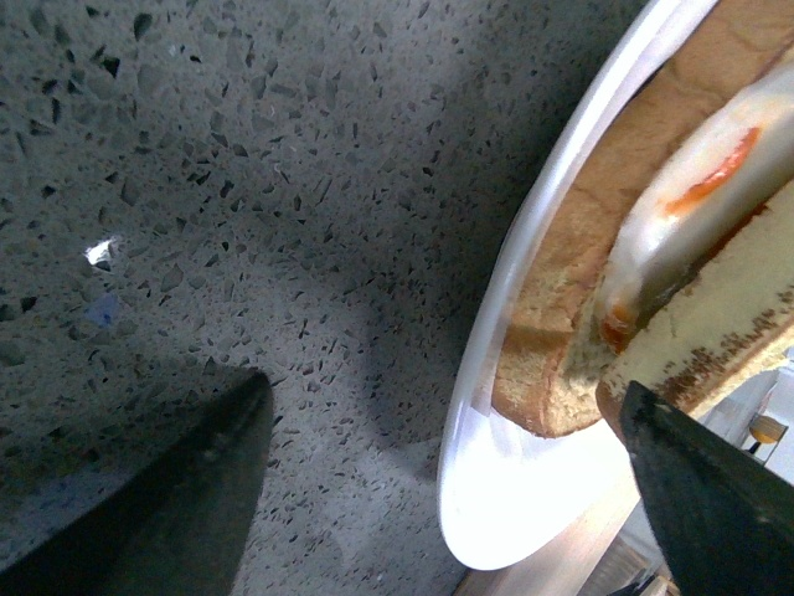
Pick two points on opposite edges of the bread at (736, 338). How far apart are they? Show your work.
Actual size ≈ 2.3 cm
Edges: (686, 288), (767, 369)
Size in pixels = sqrt((767 - 686)^2 + (369 - 288)^2) = 115 px
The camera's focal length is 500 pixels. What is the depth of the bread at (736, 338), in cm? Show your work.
Depth = focal length * actual size / size in pixels = 500 * 2.3 / 115 = 10.0 cm
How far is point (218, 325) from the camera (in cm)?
8.6
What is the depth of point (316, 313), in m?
0.100
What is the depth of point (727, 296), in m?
0.095
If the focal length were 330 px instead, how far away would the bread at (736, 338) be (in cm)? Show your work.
Depth = focal length * actual size / size in pixels = 330 * 2.3 / 115 = 6.6 cm
